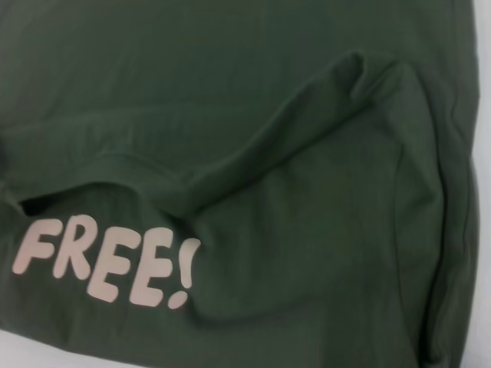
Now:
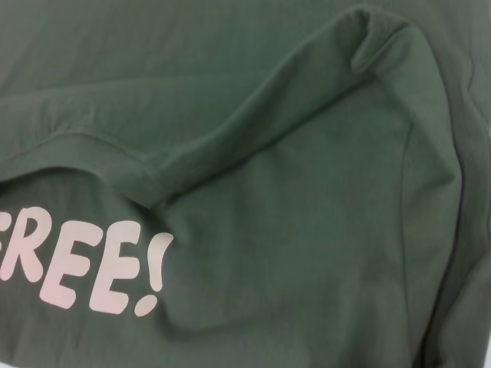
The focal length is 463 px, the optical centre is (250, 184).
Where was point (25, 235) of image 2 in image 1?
[75, 239]
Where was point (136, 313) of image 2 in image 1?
[170, 306]
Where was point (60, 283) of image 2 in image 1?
[105, 280]
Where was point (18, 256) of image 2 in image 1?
[69, 257]
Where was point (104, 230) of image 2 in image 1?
[142, 235]
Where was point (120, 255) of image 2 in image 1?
[156, 257]
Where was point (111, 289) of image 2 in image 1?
[148, 286]
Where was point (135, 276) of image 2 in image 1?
[168, 275]
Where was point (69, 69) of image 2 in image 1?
[110, 94]
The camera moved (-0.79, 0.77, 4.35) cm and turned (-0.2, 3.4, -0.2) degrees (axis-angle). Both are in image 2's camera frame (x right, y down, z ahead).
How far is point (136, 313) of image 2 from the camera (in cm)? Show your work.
In image 1: (170, 306)
Lens distortion: small
With the camera's turn undone = (170, 306) rotated by (0.2, -3.4, 0.2) degrees = (141, 305)
Disparity in y = 305 - 313 = -8 px, too small to triangulate
Depth ≈ 26.1 cm
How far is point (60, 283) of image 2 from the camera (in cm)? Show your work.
In image 1: (105, 280)
Lens distortion: small
With the camera's turn undone = (105, 280) rotated by (0.2, -3.4, 0.2) degrees = (74, 280)
Disparity in x = 74 - 60 = 14 px
Pixels from centre = 74 - 250 = -176 px
Depth = (focal length × move right - pixels from centre × move ahead) / disparity = (463 × (-0.79) - (-176) × 4.35) / 14 = (-365.77 - (-765.6)) / 14 = 399.83 / 14 = 28.6 cm
